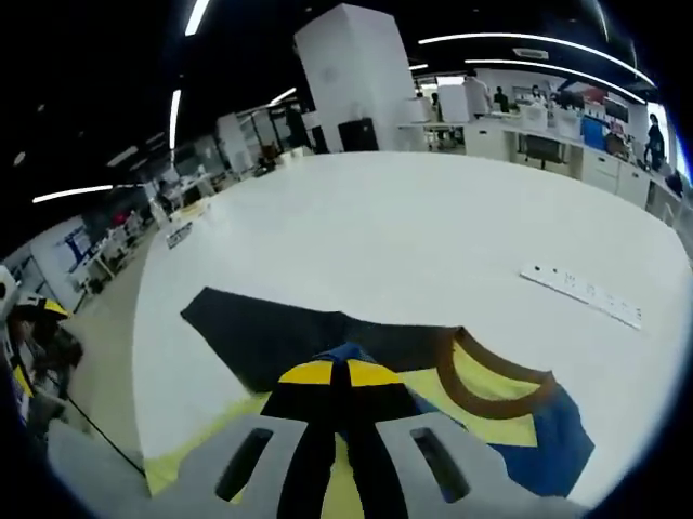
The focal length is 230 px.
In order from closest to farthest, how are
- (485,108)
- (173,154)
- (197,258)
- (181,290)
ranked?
(181,290), (197,258), (485,108), (173,154)

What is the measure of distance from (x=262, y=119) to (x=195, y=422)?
6.752m

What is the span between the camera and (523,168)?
54.6 centimetres

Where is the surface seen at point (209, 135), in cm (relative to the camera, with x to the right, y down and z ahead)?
(-348.1, -326.8, 462.6)

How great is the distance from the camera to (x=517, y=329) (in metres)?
0.195

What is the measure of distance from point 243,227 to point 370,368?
2.127ft

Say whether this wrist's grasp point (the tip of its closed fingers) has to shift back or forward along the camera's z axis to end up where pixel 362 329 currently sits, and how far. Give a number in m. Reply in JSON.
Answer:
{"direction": "forward", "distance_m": 0.130}

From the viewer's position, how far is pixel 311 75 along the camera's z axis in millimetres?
2350

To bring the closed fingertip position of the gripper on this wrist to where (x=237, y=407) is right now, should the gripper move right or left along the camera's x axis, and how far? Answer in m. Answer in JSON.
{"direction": "left", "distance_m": 0.131}

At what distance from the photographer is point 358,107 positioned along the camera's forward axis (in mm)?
2279

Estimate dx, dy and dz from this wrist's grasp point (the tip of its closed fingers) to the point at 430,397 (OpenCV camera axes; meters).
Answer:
(0.070, 0.071, 0.045)

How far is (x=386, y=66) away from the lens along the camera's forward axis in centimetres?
202.7

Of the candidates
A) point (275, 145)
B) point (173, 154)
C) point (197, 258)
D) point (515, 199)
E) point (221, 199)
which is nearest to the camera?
point (515, 199)

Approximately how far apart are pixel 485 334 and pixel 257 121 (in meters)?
6.730

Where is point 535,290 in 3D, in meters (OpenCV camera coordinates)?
(0.256, 0.040, 0.223)

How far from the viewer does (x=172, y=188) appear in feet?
14.702

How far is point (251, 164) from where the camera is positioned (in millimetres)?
5598

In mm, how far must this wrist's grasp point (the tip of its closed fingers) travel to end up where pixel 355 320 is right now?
143

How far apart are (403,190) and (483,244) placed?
0.297m

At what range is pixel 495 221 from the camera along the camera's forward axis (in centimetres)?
36.4

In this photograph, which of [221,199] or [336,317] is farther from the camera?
[221,199]

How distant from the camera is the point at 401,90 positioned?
89.86 inches

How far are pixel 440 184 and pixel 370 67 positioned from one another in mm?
2441

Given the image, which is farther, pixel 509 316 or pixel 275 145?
pixel 275 145

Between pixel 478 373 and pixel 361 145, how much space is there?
2587mm

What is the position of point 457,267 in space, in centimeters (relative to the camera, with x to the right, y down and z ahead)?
(16.5, 1.1, 30.1)

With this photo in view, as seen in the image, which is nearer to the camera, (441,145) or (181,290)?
(181,290)
